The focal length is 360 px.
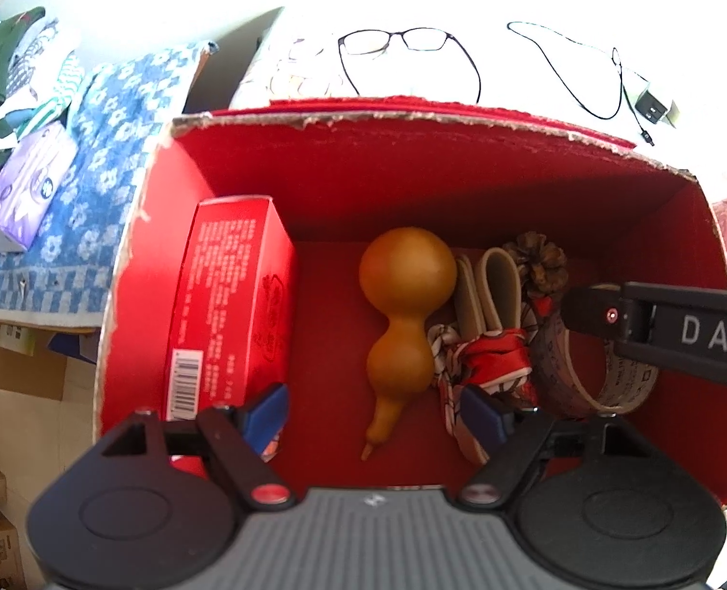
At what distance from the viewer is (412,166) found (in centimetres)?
17.6

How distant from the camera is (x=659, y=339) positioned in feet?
0.21

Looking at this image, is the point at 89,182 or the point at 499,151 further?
the point at 89,182

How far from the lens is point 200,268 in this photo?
0.17 m

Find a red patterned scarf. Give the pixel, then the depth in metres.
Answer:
(487, 363), 0.187 metres

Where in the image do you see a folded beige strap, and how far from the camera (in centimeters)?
[487, 290], 19.8 centimeters

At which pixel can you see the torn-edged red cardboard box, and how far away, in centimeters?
[415, 175], 18.4 centimeters

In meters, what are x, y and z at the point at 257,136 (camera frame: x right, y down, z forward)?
(-0.051, -0.075, 0.154)

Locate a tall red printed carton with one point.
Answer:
(232, 310)

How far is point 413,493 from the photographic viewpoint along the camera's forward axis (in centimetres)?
6.0

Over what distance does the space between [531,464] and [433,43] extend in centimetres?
45.0

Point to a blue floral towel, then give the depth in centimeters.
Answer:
(116, 141), 33.1 centimeters

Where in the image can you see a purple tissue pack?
[27, 189]

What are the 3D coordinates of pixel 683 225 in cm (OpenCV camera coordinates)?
(19.7, -4.5, 15.2)

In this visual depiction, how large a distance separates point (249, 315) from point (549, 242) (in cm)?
19.6

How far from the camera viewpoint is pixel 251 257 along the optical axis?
0.550 ft

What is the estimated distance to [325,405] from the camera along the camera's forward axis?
22.4cm

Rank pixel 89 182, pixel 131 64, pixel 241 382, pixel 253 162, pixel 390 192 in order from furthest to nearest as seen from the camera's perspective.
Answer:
pixel 131 64, pixel 89 182, pixel 390 192, pixel 253 162, pixel 241 382

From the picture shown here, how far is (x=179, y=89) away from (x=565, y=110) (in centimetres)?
46.3

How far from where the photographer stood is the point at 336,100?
0.14 meters

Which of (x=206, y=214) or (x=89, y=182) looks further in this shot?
(x=89, y=182)

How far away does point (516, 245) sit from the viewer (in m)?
0.23

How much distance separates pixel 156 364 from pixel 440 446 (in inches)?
6.88
